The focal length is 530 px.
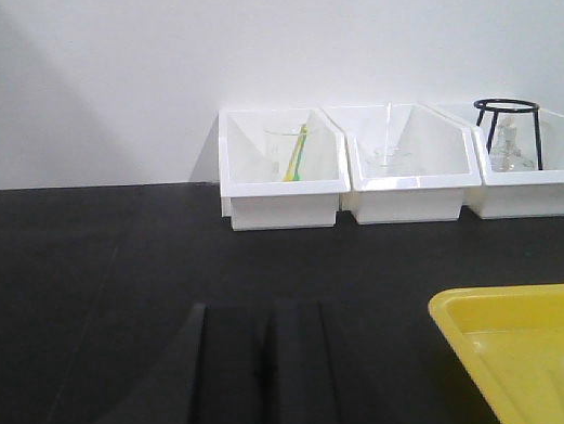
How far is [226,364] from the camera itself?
0.09 meters

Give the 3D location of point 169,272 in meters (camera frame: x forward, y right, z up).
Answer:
(0.567, -0.120, -0.065)

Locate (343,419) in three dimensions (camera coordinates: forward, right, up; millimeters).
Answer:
(80, 9, -31)

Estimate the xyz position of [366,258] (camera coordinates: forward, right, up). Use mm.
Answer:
(596, 93, -52)

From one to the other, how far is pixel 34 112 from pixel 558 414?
29.52 inches

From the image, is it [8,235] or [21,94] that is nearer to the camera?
[8,235]

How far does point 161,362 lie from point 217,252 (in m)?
0.52

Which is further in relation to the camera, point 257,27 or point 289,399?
point 257,27

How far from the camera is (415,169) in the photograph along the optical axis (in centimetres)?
80.3

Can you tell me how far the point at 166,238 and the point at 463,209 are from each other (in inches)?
15.52

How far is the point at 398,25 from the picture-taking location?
80.5cm

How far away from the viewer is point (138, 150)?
826 millimetres

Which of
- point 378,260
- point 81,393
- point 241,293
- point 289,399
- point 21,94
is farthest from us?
point 21,94

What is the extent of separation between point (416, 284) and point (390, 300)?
0.04m

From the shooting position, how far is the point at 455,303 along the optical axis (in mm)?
451

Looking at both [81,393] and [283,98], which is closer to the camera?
[81,393]

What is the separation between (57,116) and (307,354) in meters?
0.80

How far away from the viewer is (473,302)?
1.491ft

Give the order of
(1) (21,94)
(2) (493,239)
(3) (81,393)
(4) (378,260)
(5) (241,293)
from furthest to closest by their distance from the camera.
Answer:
(1) (21,94) > (2) (493,239) > (4) (378,260) > (5) (241,293) > (3) (81,393)

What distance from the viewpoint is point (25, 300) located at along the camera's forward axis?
20.31 inches

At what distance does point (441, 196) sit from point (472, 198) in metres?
0.06

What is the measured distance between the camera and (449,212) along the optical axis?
68.8 centimetres

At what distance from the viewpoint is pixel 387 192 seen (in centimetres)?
66.1
